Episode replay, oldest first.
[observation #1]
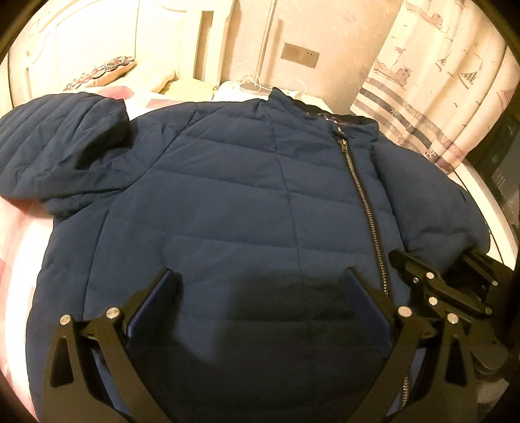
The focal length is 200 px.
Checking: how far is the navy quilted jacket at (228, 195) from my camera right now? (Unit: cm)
14.5 centimeters
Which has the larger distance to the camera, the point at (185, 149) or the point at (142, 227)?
The point at (185, 149)
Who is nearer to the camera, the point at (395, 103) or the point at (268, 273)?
The point at (268, 273)
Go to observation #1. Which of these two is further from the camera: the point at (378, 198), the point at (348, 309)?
The point at (378, 198)
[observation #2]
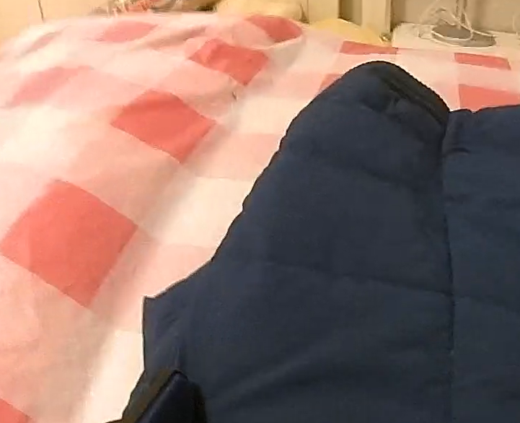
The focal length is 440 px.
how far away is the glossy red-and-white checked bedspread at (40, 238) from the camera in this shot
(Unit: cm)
20.4 centimeters
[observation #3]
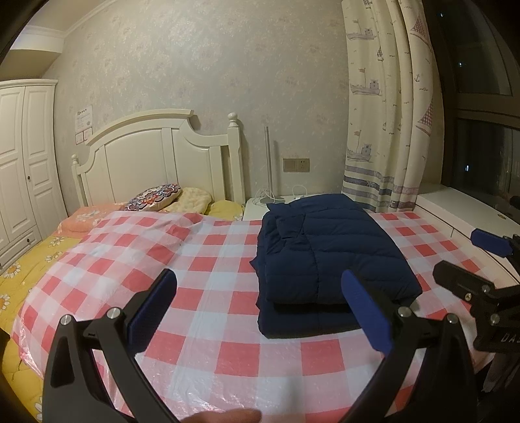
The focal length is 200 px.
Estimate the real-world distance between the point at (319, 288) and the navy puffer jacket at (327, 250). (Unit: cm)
6.9 centimeters
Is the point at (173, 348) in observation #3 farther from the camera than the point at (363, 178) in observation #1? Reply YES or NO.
YES
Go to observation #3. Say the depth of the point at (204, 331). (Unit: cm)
26.9 centimeters
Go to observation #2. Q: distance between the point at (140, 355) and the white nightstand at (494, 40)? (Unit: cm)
102.8 centimeters
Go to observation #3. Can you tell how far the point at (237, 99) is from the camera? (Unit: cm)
112.3 centimeters
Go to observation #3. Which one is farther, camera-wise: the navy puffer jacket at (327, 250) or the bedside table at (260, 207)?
The bedside table
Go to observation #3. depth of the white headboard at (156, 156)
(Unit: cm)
121.2 centimeters
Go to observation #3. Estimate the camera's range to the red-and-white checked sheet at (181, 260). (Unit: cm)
45.1 centimeters
